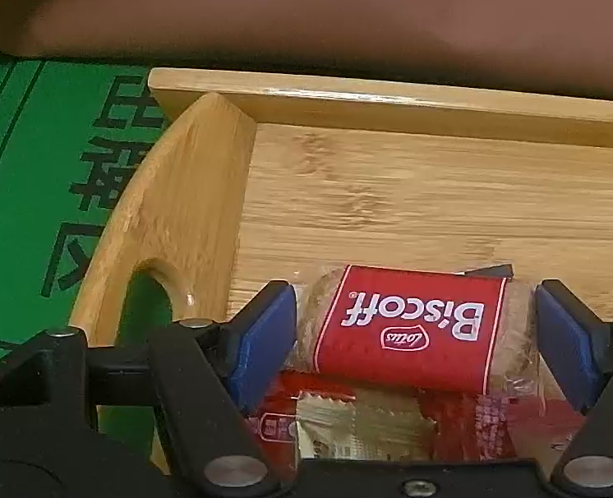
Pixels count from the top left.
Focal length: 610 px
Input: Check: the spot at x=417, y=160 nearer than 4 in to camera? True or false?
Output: False
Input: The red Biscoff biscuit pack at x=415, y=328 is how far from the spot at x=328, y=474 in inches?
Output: About 3.5 in
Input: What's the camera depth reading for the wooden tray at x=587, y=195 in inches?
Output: About 8.4 in
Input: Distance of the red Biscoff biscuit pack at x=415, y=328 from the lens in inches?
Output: About 5.9 in
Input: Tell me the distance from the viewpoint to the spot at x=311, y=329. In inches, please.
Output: About 6.2 in
